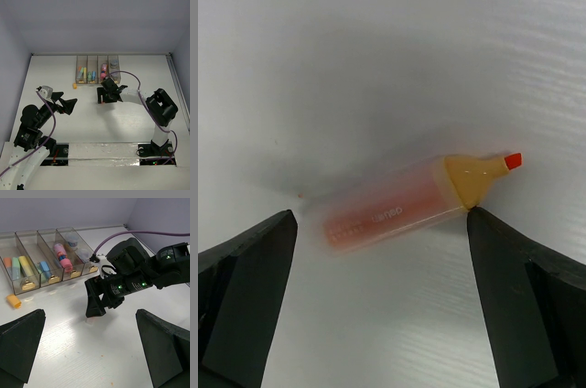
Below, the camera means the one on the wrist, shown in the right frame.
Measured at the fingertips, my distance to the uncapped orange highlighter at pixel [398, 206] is 1 centimetre.
